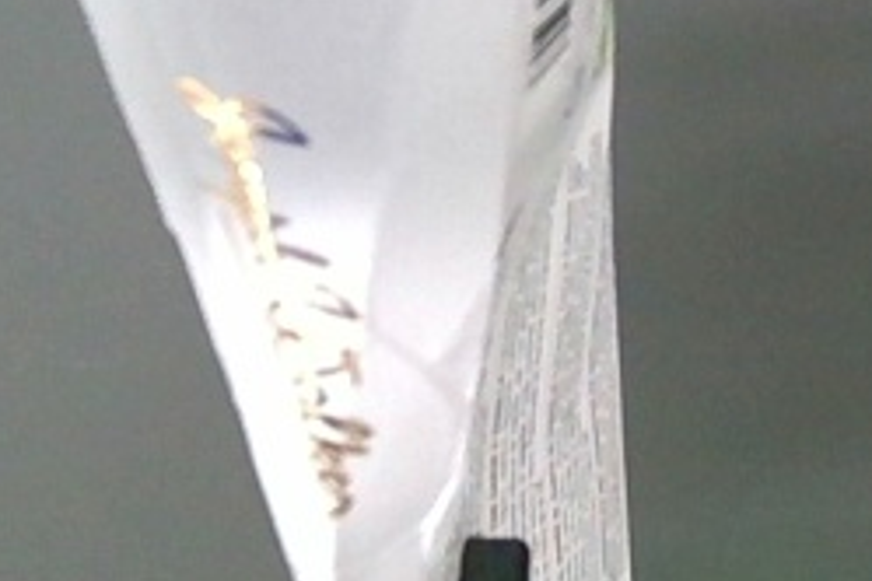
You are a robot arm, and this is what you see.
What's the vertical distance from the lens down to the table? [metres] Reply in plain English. The camera is 0.50 meters above the table.
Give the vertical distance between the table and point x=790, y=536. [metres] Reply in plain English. Relative to the table, the height of point x=790, y=536 is 0.00 meters.
